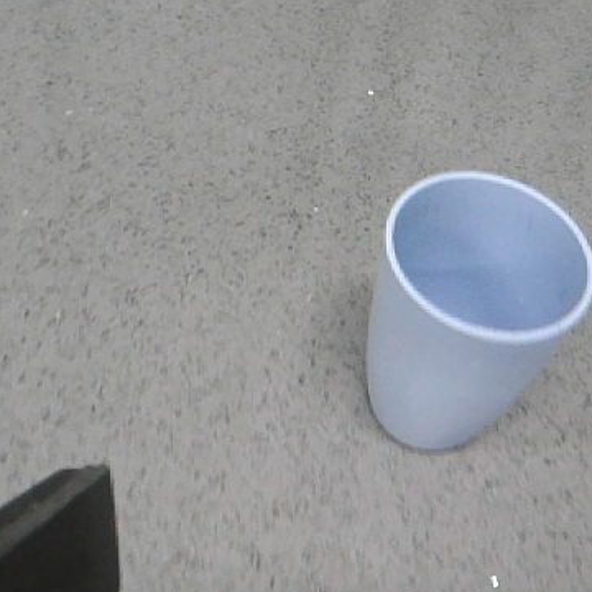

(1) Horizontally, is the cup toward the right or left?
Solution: Right
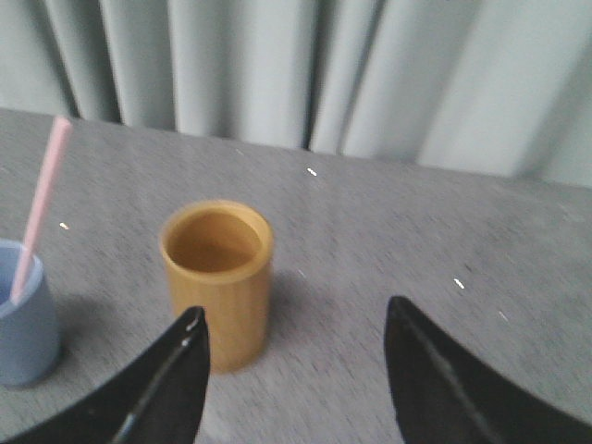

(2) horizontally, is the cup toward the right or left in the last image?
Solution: Left
